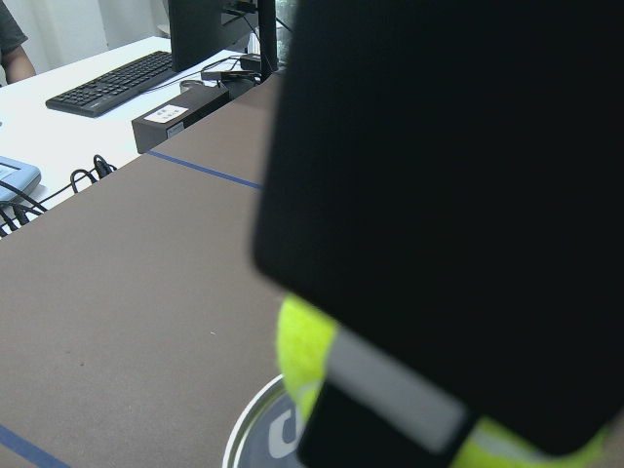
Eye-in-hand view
Estimate the camera's range to point x=226, y=370. A rough figure will do.
Approx. 394 millimetres.

What's the camera's distance to point x=32, y=330? A rough figure will do.
Approx. 419 millimetres.

What's the camera depth reading for point x=161, y=231? A rough figure will do.
Approx. 542 millimetres.

Taking 300 millimetres as the threshold, is point x=46, y=253 beyond it from the camera? Write 1 for yes and 0 for no.
1

What depth would a depth sensor at the camera report for point x=162, y=327? A rough figure will do.
Approx. 429 millimetres.

I need to know if point x=213, y=135 is closer than 500 millimetres to the camera. Write 1 for yes and 0 for no.
0

How far does point x=86, y=213 lie from the point of view of this shot? A rough figure will do.
Approx. 564 millimetres.

How far does point x=213, y=135 sit from point x=162, y=327? A rough figure will do.
Approx. 407 millimetres.

